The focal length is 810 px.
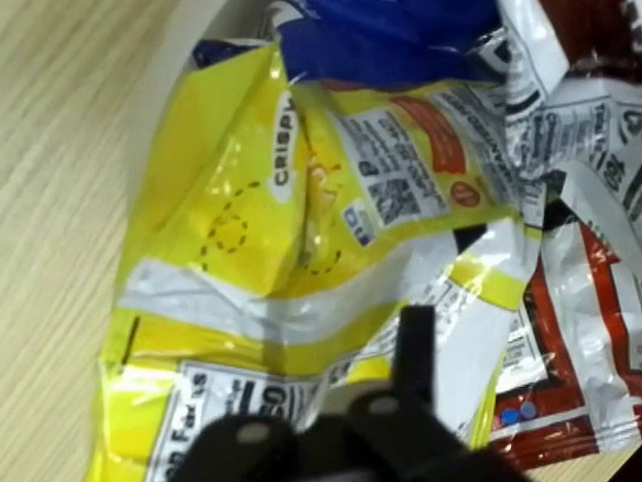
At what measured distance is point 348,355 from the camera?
0.592ft

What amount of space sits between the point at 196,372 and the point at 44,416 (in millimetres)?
192

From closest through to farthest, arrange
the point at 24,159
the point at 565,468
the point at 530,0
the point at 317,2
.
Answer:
the point at 530,0
the point at 317,2
the point at 24,159
the point at 565,468

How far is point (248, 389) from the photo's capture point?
0.18 m

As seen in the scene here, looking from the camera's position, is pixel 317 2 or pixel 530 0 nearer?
pixel 530 0

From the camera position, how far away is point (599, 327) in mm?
218

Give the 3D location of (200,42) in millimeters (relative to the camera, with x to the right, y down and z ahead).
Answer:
(-27, -46, 198)

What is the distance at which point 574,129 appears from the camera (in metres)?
0.18

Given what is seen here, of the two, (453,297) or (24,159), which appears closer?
(453,297)

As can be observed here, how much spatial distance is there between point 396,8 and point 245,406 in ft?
0.35

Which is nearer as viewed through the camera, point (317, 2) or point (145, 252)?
point (145, 252)

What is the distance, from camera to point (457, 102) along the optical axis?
197 mm

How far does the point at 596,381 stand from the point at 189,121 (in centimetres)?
13.3

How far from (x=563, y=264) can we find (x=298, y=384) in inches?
3.16

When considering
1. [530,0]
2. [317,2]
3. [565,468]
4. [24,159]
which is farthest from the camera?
[565,468]

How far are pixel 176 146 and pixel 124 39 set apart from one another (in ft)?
0.33

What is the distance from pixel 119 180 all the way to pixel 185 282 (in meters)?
0.13

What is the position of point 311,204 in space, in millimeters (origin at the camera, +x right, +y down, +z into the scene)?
(-2, -8, 179)

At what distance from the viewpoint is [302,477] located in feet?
0.38

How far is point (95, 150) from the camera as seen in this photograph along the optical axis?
28.8 cm

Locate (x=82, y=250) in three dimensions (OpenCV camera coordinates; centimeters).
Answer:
(-8.4, 0.4, 30.7)

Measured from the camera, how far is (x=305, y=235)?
0.589 ft

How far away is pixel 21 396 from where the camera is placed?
0.34 meters
